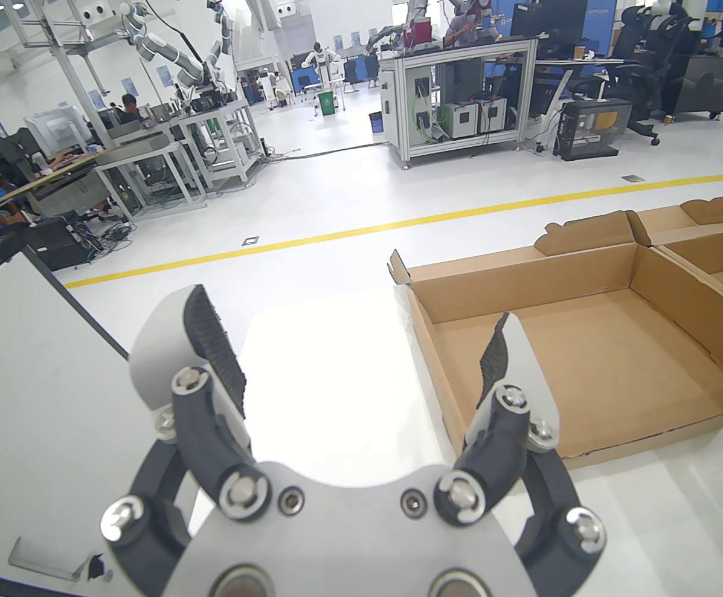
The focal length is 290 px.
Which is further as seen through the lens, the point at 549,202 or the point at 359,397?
the point at 549,202

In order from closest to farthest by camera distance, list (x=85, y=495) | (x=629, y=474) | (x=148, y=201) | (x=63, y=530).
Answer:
(x=629, y=474) → (x=63, y=530) → (x=85, y=495) → (x=148, y=201)

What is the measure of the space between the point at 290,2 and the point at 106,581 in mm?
7886

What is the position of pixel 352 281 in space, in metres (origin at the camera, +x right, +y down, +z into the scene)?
(-0.053, -0.100, 1.699)

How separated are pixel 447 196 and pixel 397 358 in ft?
7.213

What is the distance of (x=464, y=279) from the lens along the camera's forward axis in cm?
38.6

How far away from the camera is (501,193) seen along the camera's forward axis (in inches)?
86.82

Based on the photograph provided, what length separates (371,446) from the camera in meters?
0.296

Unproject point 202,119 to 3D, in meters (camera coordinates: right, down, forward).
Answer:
(-1.673, -1.883, 2.913)

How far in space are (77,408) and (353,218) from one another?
207.2 cm

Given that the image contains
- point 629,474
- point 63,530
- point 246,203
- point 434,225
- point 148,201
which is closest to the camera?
point 629,474

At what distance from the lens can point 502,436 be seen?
2.86 inches

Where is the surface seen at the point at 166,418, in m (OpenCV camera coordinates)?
(-0.055, 0.034, 0.078)

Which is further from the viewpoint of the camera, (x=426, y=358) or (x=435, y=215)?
(x=435, y=215)

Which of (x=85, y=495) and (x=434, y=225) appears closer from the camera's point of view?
(x=85, y=495)

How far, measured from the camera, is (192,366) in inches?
3.27

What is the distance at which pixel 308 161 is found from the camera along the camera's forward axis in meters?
3.535

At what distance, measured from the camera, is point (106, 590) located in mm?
336

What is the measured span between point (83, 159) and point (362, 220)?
9.987ft

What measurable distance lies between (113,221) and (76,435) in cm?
382.7

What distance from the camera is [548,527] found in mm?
64

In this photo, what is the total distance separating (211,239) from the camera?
2.427 metres

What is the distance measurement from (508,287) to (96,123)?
442.6 cm
